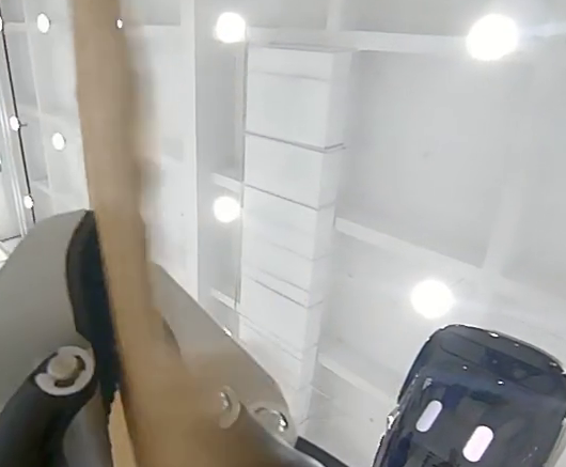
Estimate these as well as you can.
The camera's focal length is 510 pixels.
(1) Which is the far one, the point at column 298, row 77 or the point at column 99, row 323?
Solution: the point at column 298, row 77
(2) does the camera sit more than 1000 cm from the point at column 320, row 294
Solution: no
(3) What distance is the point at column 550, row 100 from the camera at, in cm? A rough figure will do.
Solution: around 385 cm
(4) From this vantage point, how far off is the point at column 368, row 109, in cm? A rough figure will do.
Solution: around 490 cm
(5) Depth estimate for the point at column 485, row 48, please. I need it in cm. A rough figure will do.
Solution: around 405 cm
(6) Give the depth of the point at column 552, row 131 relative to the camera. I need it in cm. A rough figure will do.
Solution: around 388 cm
